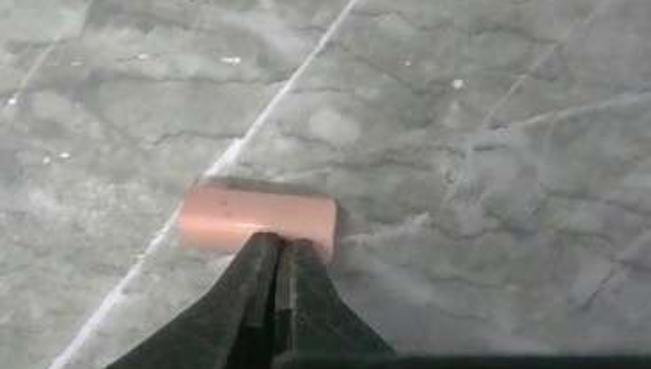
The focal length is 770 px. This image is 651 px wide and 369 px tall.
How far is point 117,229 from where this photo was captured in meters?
0.16

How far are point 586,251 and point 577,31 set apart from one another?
44 mm

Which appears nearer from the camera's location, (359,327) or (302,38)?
(359,327)

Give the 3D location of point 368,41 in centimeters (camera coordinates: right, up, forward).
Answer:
(0.8, 2.8, 14.9)

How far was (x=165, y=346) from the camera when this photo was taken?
91 millimetres

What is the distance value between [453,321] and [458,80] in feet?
0.17

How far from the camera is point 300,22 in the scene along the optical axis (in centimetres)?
14.8

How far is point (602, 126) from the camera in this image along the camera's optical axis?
0.15 meters

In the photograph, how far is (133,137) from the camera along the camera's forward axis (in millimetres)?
156

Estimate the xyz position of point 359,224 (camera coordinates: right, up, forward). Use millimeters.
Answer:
(7, -8, 159)

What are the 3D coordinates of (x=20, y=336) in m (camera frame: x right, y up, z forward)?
(-0.068, -0.033, 0.170)

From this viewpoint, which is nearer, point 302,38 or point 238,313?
point 238,313

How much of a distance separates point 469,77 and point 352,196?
0.03 meters

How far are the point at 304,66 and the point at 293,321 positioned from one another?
0.215ft

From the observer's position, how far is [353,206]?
0.16 metres

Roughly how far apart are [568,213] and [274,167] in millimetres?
60

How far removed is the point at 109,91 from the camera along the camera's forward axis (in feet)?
0.51

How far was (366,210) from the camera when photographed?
0.518 ft

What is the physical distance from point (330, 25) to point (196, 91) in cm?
3.0

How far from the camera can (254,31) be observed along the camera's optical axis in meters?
0.15

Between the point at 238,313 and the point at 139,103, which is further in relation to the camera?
the point at 139,103
